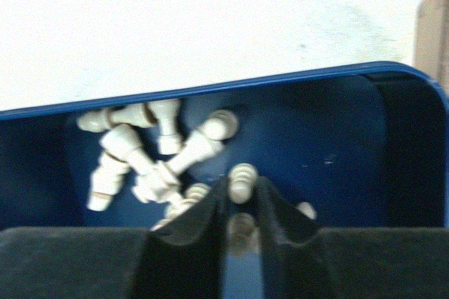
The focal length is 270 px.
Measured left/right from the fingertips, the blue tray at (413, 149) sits 70 millimeters to the right.
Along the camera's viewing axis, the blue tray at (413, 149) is 109 millimeters out.
